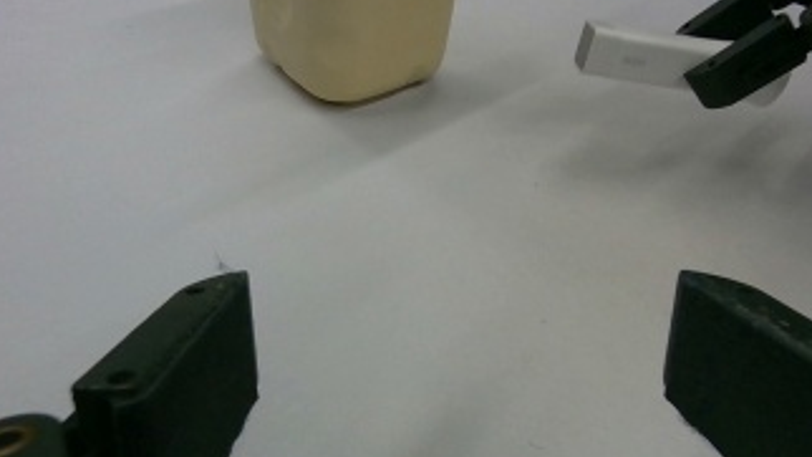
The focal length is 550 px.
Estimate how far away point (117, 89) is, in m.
0.267
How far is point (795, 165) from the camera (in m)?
0.292
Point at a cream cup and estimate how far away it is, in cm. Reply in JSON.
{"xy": [354, 21], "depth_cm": 23.6}
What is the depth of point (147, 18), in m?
0.319
